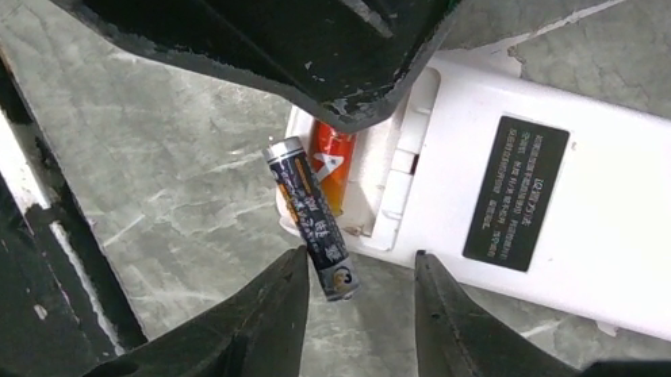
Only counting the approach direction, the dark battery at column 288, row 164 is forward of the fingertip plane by 0.014 metres.
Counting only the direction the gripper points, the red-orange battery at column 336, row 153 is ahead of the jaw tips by 0.023 metres.
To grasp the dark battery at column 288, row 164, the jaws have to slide left.
